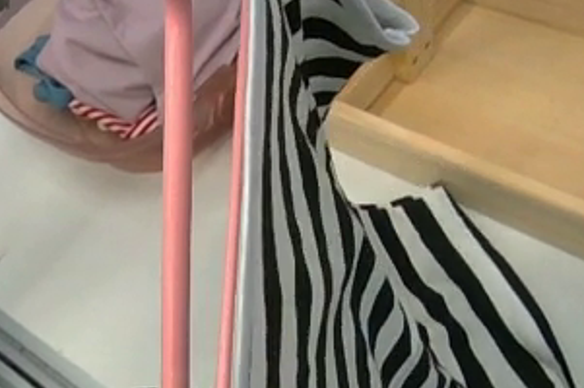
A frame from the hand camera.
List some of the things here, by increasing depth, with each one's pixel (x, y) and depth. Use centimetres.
red striped cloth: [123, 129], 77.0 cm
blue cloth: [47, 90], 81.5 cm

